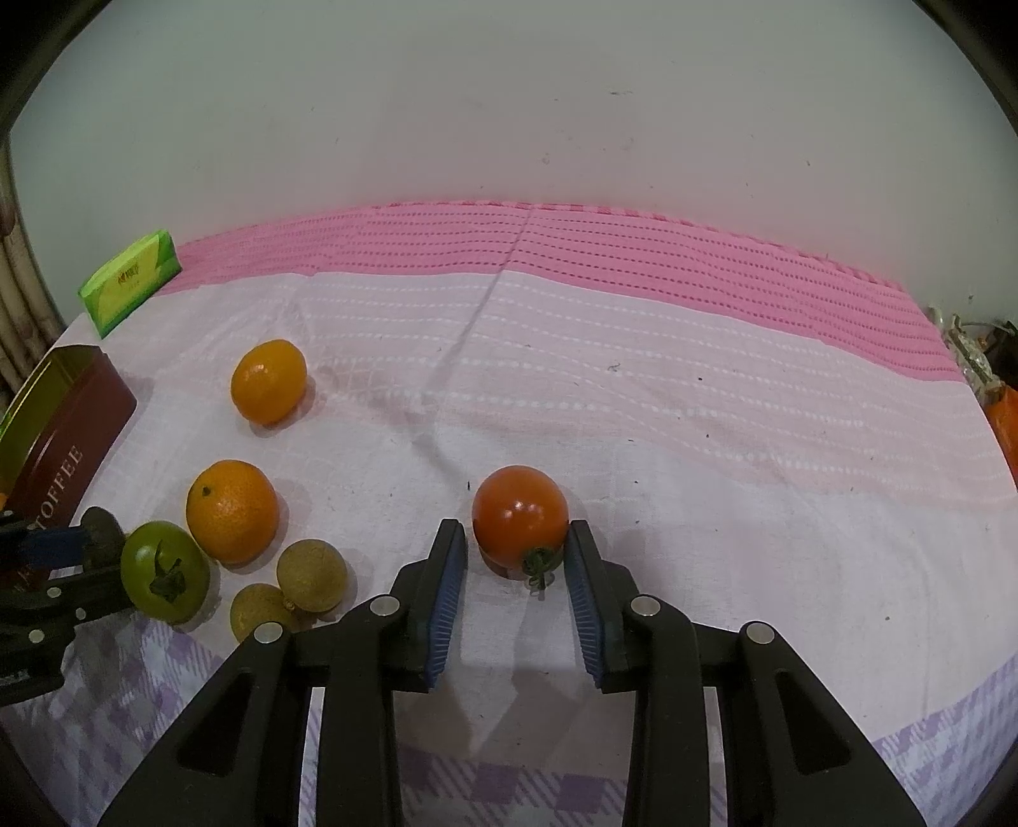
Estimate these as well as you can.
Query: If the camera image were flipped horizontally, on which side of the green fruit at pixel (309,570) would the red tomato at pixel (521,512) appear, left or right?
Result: left
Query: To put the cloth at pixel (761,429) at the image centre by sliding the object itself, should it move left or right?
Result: left
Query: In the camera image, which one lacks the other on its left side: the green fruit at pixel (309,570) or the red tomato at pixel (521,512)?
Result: the green fruit
